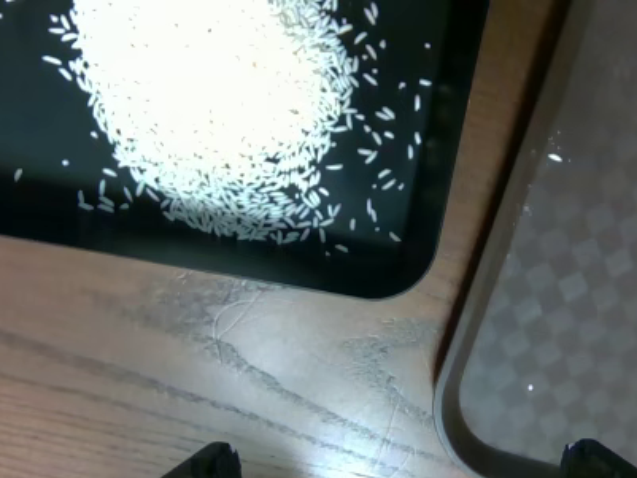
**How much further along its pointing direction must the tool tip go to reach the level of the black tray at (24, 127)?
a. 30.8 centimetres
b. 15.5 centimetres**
b.

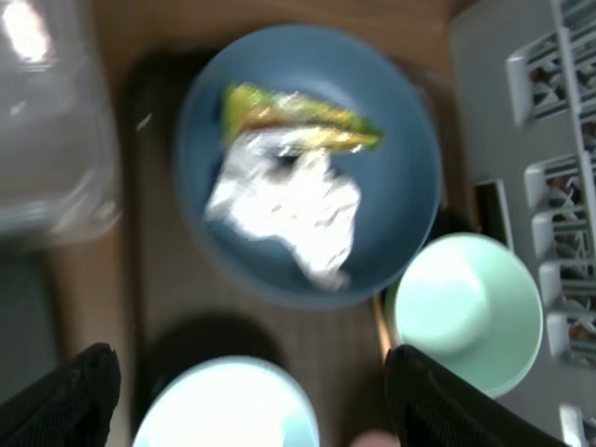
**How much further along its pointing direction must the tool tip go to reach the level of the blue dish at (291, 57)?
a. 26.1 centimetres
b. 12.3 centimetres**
a.

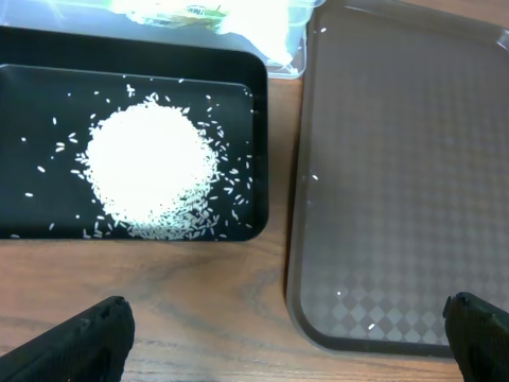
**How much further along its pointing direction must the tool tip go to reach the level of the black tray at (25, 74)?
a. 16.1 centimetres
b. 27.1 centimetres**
b.

